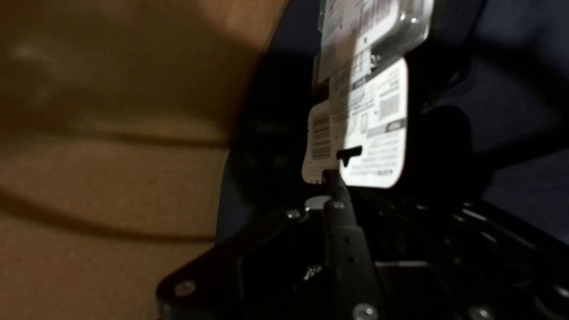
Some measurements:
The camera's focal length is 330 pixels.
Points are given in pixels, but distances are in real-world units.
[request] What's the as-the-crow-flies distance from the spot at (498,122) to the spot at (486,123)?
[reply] 0.005 m
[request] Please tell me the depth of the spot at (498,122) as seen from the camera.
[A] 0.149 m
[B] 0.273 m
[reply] A
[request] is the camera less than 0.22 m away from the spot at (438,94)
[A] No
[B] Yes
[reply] B
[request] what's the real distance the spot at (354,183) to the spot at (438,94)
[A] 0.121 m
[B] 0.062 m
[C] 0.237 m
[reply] B
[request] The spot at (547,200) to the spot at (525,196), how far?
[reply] 0.008 m
